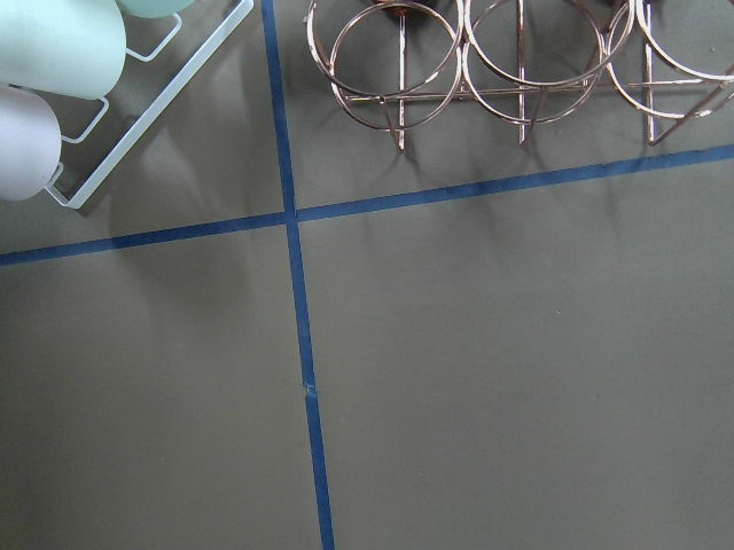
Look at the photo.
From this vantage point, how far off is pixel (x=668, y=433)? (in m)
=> 0.367
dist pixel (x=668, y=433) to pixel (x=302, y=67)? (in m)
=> 0.381
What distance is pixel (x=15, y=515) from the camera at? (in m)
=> 0.444
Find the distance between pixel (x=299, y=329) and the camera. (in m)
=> 0.412
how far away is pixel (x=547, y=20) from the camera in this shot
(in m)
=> 0.391
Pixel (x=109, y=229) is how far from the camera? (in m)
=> 0.441
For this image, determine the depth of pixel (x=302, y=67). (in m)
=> 0.420
